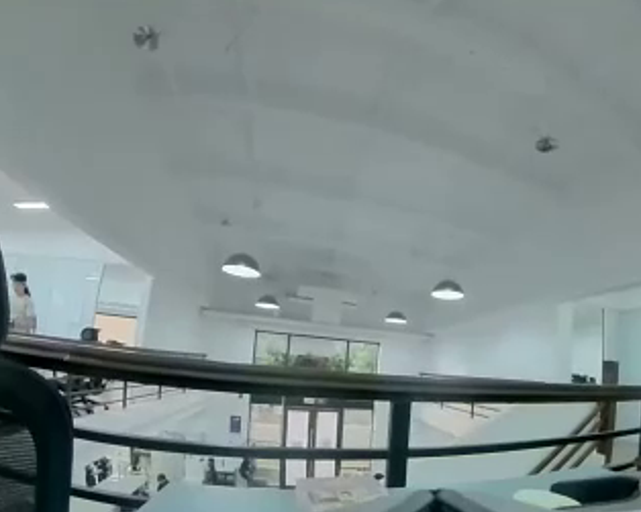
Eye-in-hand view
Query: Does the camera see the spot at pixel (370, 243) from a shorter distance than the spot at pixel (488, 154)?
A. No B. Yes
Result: A
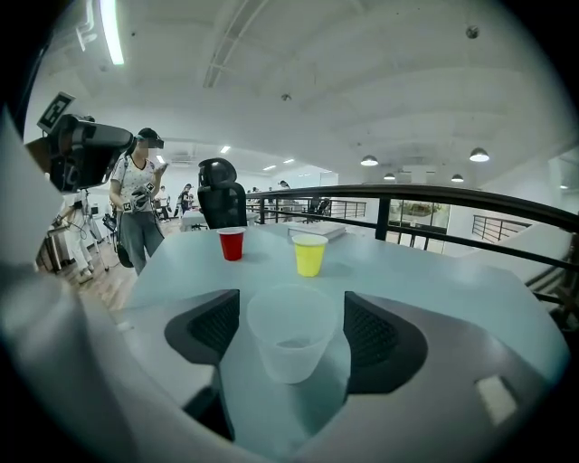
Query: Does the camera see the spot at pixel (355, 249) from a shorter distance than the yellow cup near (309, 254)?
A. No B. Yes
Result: A
